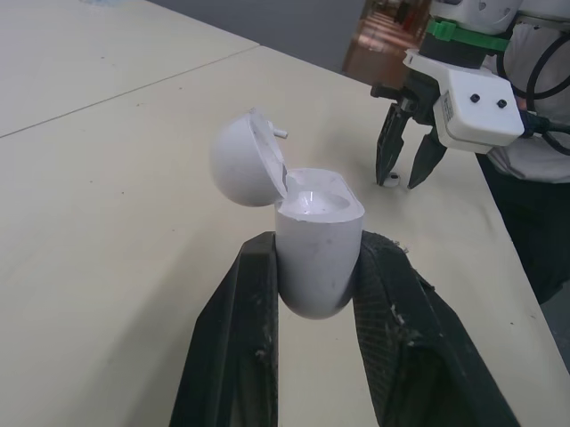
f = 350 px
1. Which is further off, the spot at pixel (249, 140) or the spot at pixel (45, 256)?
The spot at pixel (45, 256)
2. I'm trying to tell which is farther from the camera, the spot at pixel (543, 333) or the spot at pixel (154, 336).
The spot at pixel (543, 333)
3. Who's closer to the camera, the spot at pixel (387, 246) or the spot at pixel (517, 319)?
The spot at pixel (387, 246)
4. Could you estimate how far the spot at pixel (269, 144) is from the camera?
8.4 cm
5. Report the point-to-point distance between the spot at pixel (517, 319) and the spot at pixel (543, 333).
2.1 cm
